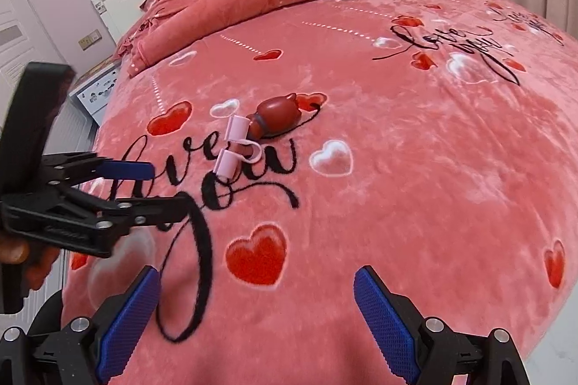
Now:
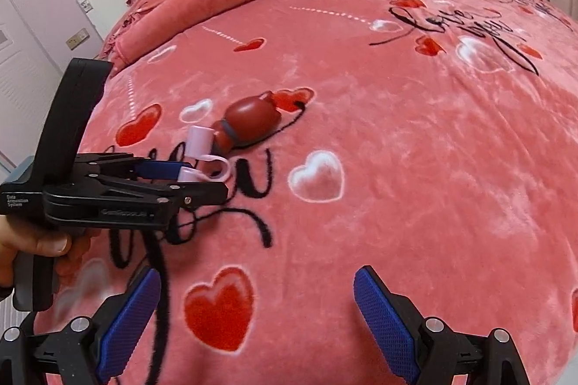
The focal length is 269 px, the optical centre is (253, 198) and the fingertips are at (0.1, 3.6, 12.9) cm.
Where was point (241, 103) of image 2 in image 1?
[270, 101]
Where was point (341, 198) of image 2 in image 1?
[351, 173]
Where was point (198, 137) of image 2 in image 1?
[238, 124]
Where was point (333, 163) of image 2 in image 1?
[344, 149]
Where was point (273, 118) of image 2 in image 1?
[295, 115]
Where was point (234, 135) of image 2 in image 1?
[264, 126]
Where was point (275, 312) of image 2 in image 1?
[304, 253]
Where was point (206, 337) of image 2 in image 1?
[246, 278]
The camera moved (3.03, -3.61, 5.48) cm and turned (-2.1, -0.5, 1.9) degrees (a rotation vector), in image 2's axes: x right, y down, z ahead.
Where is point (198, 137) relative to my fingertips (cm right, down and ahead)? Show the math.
Same point in image 1: (238, 124)
Lens distortion: small
With the camera's turn undone = (238, 124) rotated by (2.1, 0.5, -1.9) degrees = (238, 114)
Disparity in x = 238 - 198 = 40 px
Pixels from centre = 238 - 253 = -15 px
Depth = (focal length * move right - pixels from centre * move ahead) / disparity = (269 * 3.03 - (-15) * 5.48) / 40 = (815.07 - (-82.2)) / 40 = 897.27 / 40 = 22.4 cm
Right of the camera ~ -4.8 cm
Down from the camera ~ -5.2 cm
Offset = (right, down, depth) - fingertips = (-4.8, -5.2, 22.4) - (0.1, 3.6, 12.9) = (-4.9, -8.8, 9.5) cm
Is that point where the fingertips would close? no
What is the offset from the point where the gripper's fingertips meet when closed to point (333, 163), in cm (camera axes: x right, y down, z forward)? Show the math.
Same point in image 1: (344, 149)
Lens distortion: too large to triangulate
Depth ~ 20.8 cm
Right of the camera ~ 6.4 cm
Down from the camera ~ -2.8 cm
Offset = (right, down, depth) - fingertips = (6.4, -2.8, 20.8) - (0.1, 3.6, 12.9) = (6.3, -6.4, 7.9) cm
Is that point where the fingertips would close? no
